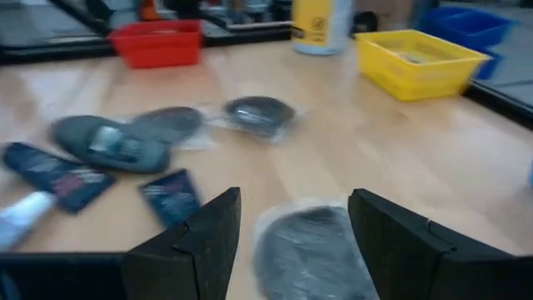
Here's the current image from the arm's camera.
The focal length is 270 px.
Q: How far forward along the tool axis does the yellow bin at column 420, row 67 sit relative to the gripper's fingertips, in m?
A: Close to 0.251 m.
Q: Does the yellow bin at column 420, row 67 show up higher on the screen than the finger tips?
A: Yes.
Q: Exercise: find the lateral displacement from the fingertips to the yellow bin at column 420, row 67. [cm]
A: Estimate: 17.8 cm right.
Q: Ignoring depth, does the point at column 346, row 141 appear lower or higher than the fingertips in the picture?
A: The point at column 346, row 141 is higher in the picture.
